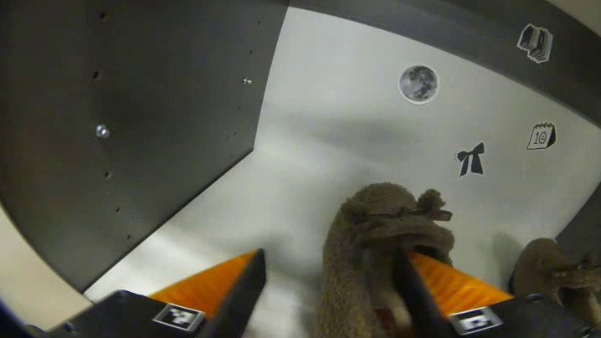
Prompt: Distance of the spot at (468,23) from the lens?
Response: The camera is 18.9 centimetres from the spot at (468,23).

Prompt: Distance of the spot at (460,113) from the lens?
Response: The camera is 23.9 centimetres from the spot at (460,113).

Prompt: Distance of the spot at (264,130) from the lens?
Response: The camera is 32.5 centimetres from the spot at (264,130).

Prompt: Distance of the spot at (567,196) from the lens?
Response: The camera is 23.4 centimetres from the spot at (567,196).

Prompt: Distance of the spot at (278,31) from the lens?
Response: The camera is 25.1 centimetres from the spot at (278,31).

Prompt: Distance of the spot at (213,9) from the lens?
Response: The camera is 15.1 centimetres from the spot at (213,9).

